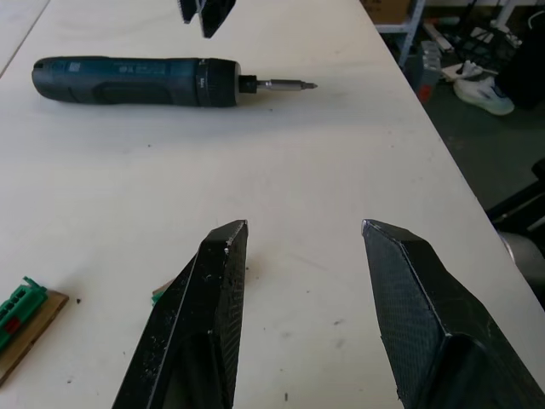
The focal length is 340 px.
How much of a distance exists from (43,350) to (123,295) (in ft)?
0.15

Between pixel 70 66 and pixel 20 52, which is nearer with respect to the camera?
pixel 70 66

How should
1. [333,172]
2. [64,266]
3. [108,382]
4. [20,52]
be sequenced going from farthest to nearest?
[20,52] → [333,172] → [64,266] → [108,382]

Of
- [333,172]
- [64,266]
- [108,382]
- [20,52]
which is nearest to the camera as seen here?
[108,382]

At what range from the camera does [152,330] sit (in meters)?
0.06

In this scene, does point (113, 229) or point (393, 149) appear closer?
point (113, 229)

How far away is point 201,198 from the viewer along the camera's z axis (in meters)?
0.23

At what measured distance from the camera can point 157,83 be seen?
26.3 centimetres

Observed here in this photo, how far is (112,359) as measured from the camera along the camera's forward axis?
0.17 meters

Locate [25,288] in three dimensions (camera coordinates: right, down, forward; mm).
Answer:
(-130, 45, 175)

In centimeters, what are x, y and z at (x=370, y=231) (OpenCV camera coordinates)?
(2.8, 0.8, 9.4)

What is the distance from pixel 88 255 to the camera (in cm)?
20.5

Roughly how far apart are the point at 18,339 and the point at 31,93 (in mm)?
222

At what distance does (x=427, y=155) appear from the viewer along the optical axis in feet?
0.89

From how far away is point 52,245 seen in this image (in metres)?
0.21

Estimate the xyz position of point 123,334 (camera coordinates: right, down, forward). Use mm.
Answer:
(-79, 70, 178)

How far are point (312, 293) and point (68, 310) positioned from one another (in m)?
0.14

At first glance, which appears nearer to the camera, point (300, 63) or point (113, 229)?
point (113, 229)

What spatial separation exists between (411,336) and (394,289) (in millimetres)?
12

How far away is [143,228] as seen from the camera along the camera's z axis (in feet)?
0.71

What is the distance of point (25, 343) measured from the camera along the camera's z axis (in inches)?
6.72

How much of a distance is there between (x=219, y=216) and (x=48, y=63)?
0.19 meters

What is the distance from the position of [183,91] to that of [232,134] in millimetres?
51
